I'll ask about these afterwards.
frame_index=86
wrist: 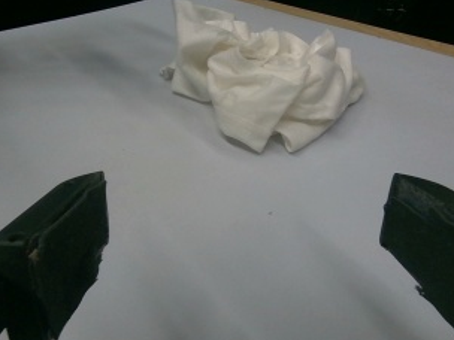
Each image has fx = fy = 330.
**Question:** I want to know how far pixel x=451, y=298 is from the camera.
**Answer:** 71 mm.

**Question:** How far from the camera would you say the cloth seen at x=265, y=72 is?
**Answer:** 241 mm.

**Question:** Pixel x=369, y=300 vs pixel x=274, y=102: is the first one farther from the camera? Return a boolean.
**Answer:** False

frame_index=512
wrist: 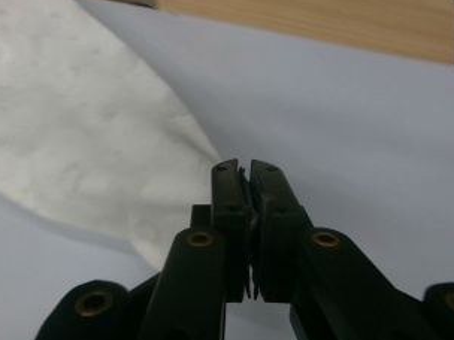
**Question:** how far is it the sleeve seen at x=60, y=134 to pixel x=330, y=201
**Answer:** 150 mm.

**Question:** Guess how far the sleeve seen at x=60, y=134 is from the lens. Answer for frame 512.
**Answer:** 173 mm.

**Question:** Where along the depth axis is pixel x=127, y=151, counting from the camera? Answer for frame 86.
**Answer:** 246 mm.

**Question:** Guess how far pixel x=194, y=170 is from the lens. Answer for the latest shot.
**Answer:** 167 mm.

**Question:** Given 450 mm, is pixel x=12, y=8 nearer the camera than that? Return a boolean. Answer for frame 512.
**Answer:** True

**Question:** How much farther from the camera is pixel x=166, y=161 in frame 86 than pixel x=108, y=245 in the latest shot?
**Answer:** 78 mm.

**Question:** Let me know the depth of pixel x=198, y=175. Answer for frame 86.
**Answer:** 225 mm.

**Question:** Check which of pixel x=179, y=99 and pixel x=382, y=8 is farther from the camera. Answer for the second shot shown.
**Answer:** Pixel x=382, y=8.

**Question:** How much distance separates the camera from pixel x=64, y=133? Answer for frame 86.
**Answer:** 266 mm.

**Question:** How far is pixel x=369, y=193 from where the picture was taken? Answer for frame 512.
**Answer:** 177 mm.

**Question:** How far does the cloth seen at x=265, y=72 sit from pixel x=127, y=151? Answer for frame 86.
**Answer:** 119 mm.

